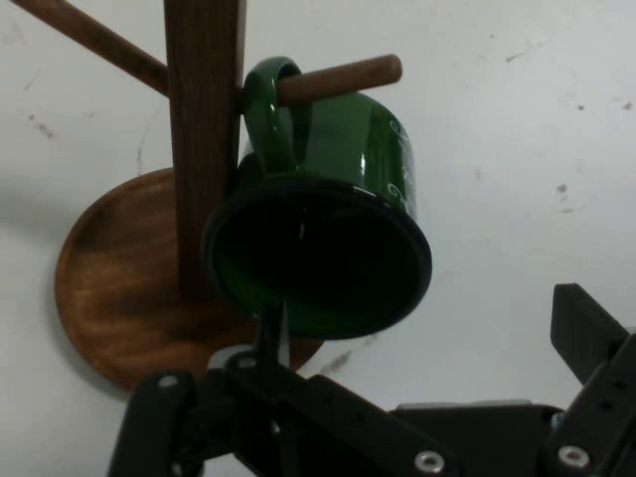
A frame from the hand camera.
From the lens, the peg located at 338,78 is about 20.1 cm away.
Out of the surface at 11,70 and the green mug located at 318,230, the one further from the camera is the surface at 11,70.
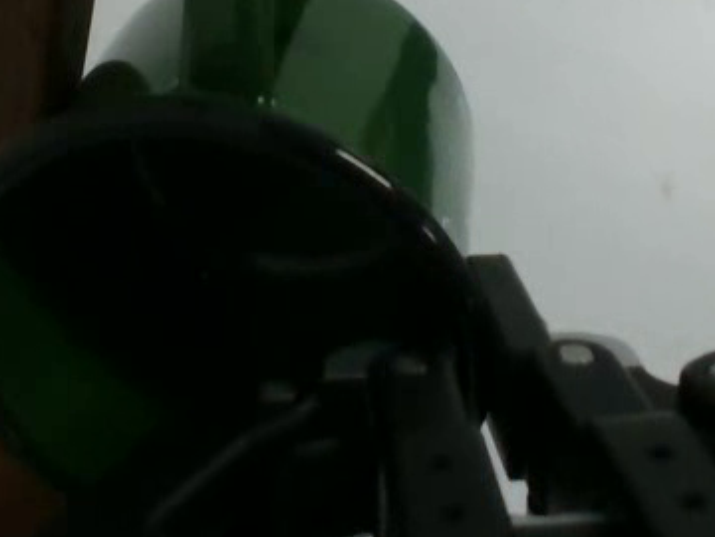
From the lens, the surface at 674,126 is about 42.3 cm away.
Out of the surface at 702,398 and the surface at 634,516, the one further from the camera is the surface at 702,398.
